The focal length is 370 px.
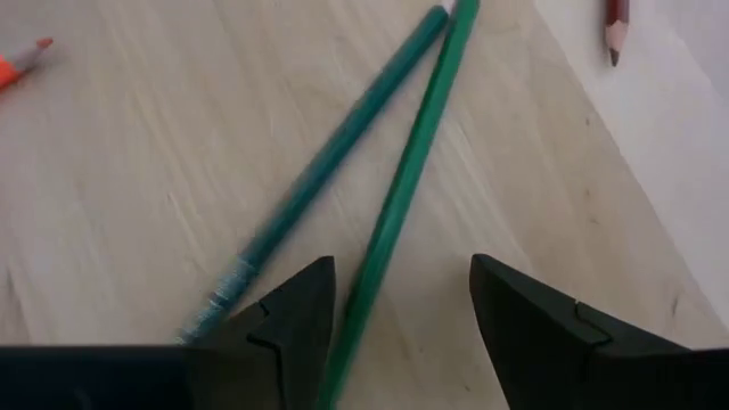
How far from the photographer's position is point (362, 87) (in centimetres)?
12.2

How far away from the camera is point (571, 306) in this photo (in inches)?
2.83

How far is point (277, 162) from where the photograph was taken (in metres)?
0.115

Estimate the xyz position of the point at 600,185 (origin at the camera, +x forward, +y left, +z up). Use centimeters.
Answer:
(12.1, -7.7, 0.7)

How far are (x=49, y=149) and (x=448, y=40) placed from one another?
13.0cm

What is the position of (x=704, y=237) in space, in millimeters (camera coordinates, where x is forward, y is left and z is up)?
(120, -111, -10)

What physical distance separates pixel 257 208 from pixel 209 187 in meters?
0.016

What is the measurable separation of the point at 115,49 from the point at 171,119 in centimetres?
3.1

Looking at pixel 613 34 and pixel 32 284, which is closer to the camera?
pixel 32 284

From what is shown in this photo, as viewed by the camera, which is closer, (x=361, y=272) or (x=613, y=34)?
(x=361, y=272)

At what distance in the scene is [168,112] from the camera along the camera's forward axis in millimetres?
115

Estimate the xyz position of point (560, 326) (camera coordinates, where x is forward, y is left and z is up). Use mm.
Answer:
(64, -34, -21)

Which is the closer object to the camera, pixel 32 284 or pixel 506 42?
pixel 32 284

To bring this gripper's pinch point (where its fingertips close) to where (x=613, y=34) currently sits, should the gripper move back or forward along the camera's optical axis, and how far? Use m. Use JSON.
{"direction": "forward", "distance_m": 0.020}

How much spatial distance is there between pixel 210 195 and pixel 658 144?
0.490ft

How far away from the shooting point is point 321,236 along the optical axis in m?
0.111

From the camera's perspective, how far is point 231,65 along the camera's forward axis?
0.393 ft

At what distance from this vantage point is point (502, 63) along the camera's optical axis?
0.418 feet

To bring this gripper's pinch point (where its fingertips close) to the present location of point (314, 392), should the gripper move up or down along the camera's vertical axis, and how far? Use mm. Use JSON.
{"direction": "down", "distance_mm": 23}

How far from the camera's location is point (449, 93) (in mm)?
121

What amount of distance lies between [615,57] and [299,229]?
4.85 inches

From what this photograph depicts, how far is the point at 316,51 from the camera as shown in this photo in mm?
123

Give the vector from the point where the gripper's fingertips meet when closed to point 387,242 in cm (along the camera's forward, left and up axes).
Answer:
(0.0, 0.4, 0.8)

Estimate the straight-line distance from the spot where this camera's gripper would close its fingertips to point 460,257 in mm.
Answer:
19

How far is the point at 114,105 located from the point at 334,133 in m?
0.069
